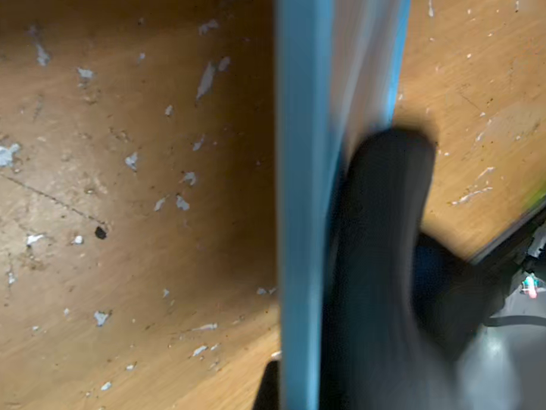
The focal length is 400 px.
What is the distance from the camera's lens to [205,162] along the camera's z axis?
6.95 inches

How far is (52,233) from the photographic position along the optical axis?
15.6 centimetres

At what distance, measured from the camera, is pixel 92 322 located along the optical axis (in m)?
0.184

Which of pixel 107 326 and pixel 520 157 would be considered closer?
pixel 107 326

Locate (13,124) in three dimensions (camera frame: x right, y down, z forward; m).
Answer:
(-0.084, -0.025, 0.131)

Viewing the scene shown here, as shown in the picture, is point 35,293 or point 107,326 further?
point 107,326

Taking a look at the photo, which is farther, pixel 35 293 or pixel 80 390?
pixel 80 390

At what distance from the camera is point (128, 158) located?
0.515 feet

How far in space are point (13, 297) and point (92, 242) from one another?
0.032 metres

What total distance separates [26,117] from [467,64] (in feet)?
0.791

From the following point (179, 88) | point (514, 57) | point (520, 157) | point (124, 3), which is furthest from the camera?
point (520, 157)

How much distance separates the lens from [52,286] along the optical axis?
0.166 m

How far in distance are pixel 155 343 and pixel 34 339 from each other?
5.4 centimetres

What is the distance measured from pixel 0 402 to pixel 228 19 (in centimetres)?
17.2

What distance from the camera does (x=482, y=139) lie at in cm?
29.3

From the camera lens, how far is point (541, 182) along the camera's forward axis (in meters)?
0.393

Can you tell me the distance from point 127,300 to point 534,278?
40.5cm

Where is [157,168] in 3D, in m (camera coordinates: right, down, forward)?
(-0.047, -0.015, 0.165)

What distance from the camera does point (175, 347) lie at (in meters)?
0.218

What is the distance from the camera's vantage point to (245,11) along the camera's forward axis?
15.3cm

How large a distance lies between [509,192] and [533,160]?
0.037m

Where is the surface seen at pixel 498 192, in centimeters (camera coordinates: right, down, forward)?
(19.8, -1.2, 34.6)

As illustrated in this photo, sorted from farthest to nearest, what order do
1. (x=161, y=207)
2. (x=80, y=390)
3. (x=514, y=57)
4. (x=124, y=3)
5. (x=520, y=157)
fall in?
(x=520, y=157)
(x=514, y=57)
(x=80, y=390)
(x=161, y=207)
(x=124, y=3)
